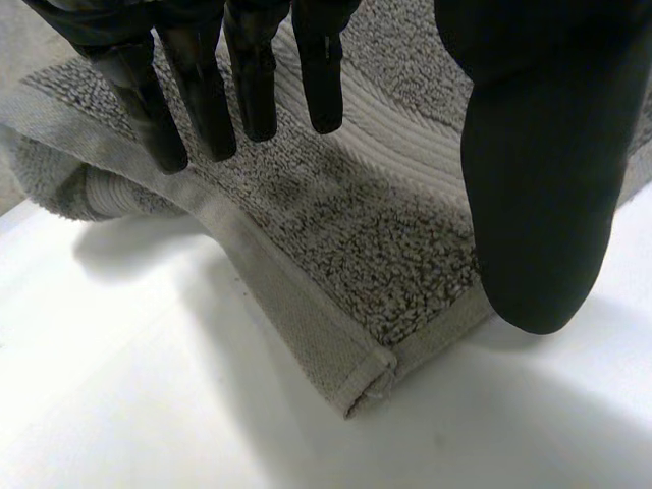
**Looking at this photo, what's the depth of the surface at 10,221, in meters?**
0.502 m.

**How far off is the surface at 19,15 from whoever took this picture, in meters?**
0.517 m.

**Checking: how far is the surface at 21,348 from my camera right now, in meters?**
0.225 m.

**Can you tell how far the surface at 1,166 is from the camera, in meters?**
0.549 m.

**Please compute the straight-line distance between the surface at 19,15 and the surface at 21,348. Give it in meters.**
0.515 m.

